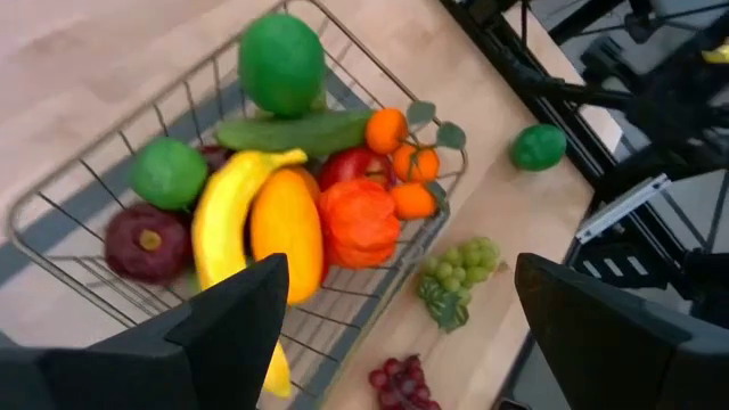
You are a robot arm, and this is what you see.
Would light from a torch held at the yellow banana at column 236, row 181 have to travel left or right across the picture to reach the orange fruit at column 385, row 132?
right
Does a band rising from the image's bottom edge touch the green ball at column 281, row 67 before it touches the orange fruit at column 385, row 132?
no
Cutting the print down the middle and keeping only the left piece, would you still have most of the yellow banana?
yes
After applying np.flipud to the image, which would appear higher, the green ball or the orange fruit at column 385, row 132?
the orange fruit
